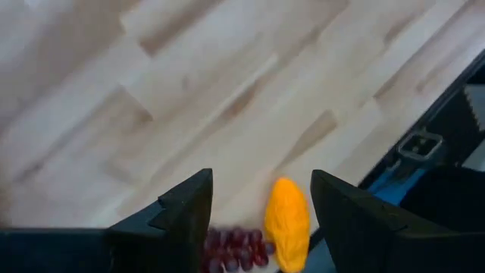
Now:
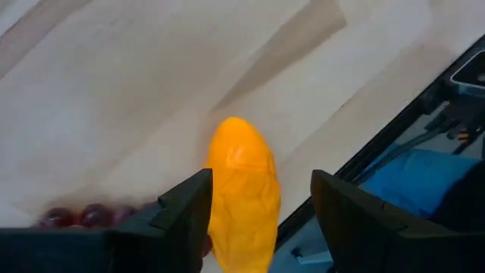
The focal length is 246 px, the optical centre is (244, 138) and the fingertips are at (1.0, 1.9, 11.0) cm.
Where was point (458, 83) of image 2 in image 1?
[404, 151]
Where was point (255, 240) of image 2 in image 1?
[298, 244]
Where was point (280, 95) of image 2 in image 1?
[306, 163]
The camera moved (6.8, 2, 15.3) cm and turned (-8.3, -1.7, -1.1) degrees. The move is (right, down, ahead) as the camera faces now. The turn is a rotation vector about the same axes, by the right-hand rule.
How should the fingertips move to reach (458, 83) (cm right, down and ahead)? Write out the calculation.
Same point in image 1: (404, 151)
Lens distortion: small
Without the rotation = (404, 151) rotated by (8.3, 1.7, 1.1) degrees = (415, 118)
Disparity in x = 415 - 458 = -43 px
Pixels from centre = 415 - 244 = 171 px
Depth = (focal length * move right - pixels from centre * move ahead) / disparity = (246 * 6.8 - 171 * 15.3) / (-43) = (1672.8 - 2616.3) / (-43) = -943.5 / (-43) = 21.9 cm
Right of the camera: about 19.4 cm
Down from the camera: about -5.1 cm
Offset = (right, down, depth) - fingertips = (19.4, -5.1, 21.9) - (1.0, 1.9, 11.0) = (18.4, -7.0, 10.9) cm
Is that point where the fingertips would close? no
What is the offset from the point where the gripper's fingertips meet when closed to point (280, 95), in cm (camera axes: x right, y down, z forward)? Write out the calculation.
Same point in image 1: (306, 163)
Lens distortion: small
Without the rotation = (306, 163) rotated by (8.3, 1.7, 1.1) degrees = (313, 129)
Disparity in y = 129 - 95 = 34 px
Pixels from centre = 129 - 138 = -9 px
Depth = (focal length * move down - pixels from centre * move ahead) / disparity = (246 * 2 - (-9) * 15.3) / 34 = (492 - (-137.7)) / 34 = 629.7 / 34 = 18.5 cm
Right of the camera = (x - centre x) * depth / focal length = (280 - 244) * 18.5 / 246 = 2.7 cm
Down from the camera = (y - centre y) * depth / focal length = (95 - 138) * 18.5 / 246 = -3.2 cm
Offset = (right, down, depth) - fingertips = (2.7, -3.2, 18.5) - (1.0, 1.9, 11.0) = (1.7, -5.1, 7.5) cm
Is that point where the fingertips would close? no
